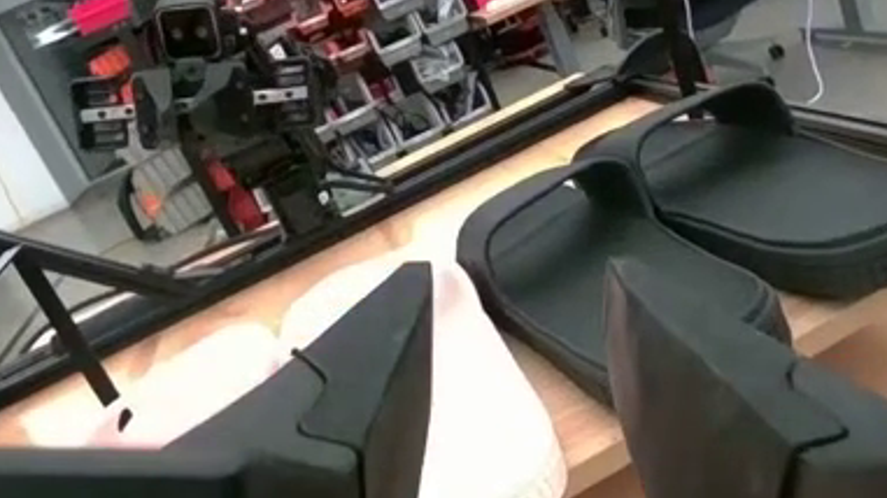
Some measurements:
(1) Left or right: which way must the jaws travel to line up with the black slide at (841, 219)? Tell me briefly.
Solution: Should be right.
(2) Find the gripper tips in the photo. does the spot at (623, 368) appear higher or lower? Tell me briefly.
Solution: In the photo, the spot at (623, 368) appears lower than the gripper tips.
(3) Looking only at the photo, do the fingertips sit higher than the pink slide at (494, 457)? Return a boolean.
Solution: True.
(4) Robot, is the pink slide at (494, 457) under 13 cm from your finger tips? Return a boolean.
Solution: False
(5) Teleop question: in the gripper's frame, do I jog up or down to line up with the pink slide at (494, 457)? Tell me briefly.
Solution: The gripper should go down.
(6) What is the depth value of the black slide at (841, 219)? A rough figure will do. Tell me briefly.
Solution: About 31 cm.
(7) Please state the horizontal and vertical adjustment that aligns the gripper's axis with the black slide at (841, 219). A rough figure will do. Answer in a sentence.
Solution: Move the gripper 16 cm to the right and 8 cm down.
